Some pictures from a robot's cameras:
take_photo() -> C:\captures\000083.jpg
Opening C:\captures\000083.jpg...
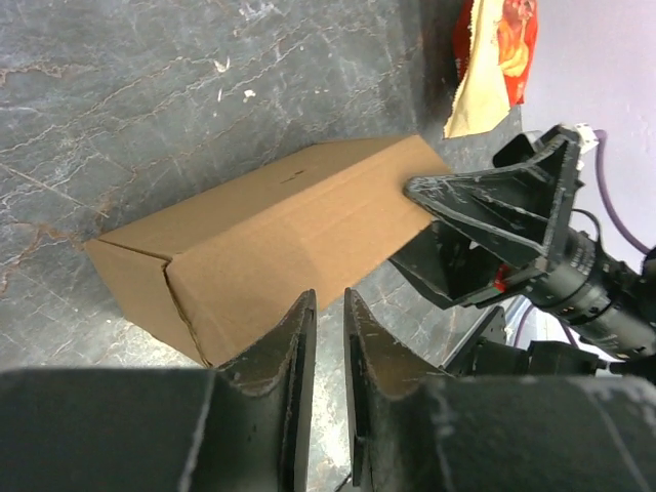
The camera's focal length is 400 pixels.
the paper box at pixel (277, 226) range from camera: 6.7 in
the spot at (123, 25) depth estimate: 8.3 in
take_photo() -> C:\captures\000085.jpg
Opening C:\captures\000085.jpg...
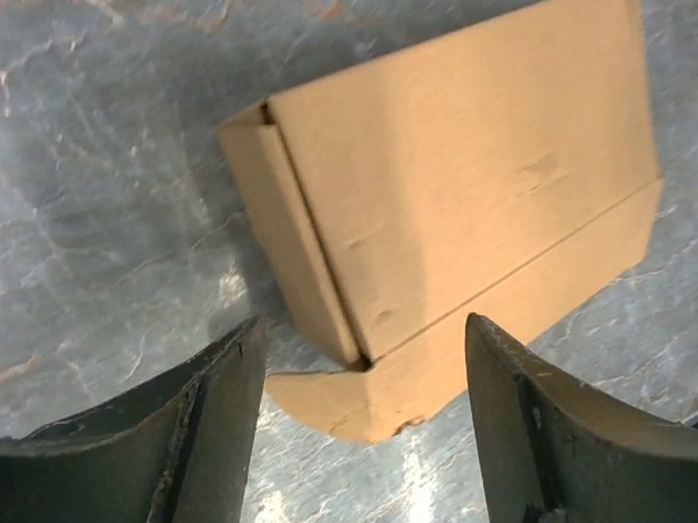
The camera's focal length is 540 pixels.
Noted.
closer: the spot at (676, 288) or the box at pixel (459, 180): the box at pixel (459, 180)
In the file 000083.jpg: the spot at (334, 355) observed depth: 14.0 in
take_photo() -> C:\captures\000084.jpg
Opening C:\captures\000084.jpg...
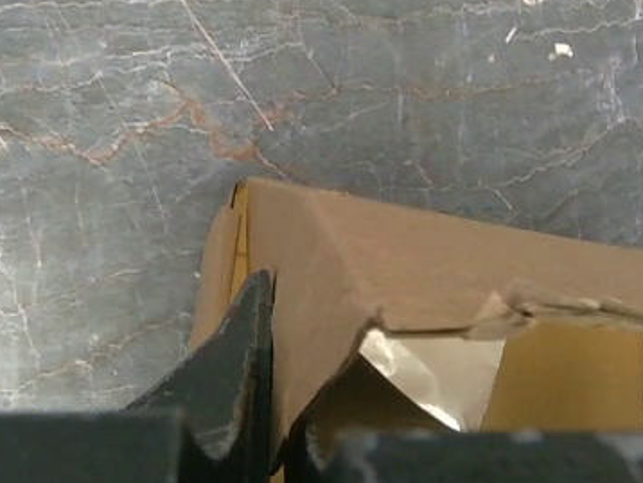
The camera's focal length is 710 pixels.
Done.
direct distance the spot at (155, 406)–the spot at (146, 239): 6.3 in
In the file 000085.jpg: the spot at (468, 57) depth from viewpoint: 7.2 in
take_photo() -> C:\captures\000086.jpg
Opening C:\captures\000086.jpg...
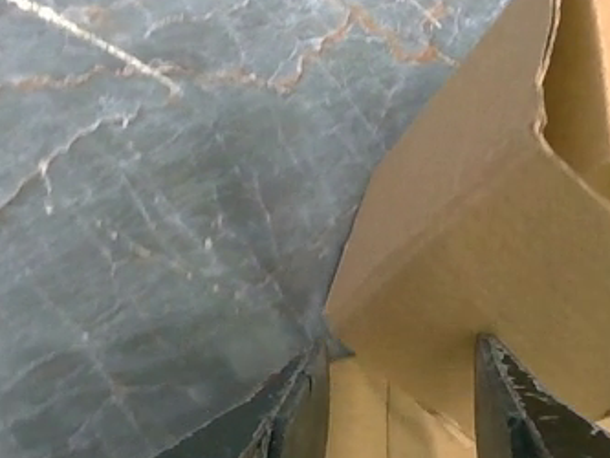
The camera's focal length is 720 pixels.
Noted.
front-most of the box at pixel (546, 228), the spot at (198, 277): the box at pixel (546, 228)
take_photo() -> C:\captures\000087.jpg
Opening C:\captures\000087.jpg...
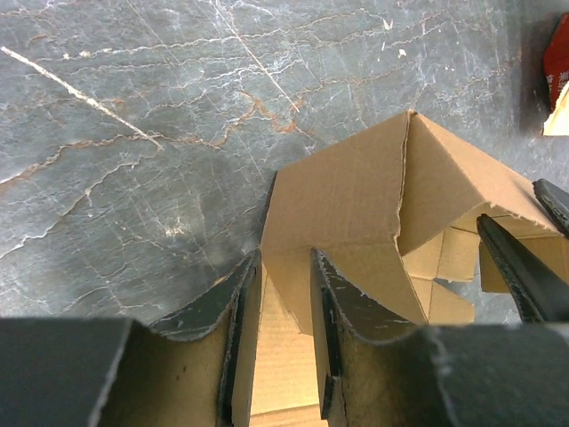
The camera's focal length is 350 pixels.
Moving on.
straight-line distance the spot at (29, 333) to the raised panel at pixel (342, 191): 5.3 in
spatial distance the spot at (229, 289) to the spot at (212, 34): 5.8 in
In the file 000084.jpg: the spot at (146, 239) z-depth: 9.3 in
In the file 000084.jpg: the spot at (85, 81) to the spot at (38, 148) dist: 1.1 in
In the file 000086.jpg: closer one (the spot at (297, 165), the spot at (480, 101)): the spot at (480, 101)
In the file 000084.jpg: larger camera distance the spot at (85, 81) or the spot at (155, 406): the spot at (85, 81)
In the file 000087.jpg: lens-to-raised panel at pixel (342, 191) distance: 6.2 in
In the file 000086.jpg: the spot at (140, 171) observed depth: 7.3 in
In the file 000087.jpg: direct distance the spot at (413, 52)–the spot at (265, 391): 11.0 in
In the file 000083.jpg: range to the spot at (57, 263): 7.9 in
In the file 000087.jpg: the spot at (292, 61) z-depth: 8.5 in
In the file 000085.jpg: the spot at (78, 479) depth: 2.2 in
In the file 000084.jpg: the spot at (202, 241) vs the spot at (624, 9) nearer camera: the spot at (202, 241)
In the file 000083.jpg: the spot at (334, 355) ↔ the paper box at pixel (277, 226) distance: 8.4 in
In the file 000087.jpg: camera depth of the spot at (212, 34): 7.3 in
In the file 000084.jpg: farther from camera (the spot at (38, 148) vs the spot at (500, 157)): the spot at (500, 157)
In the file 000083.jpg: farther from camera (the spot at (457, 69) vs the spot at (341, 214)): the spot at (457, 69)
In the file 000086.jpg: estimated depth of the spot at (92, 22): 7.5 in
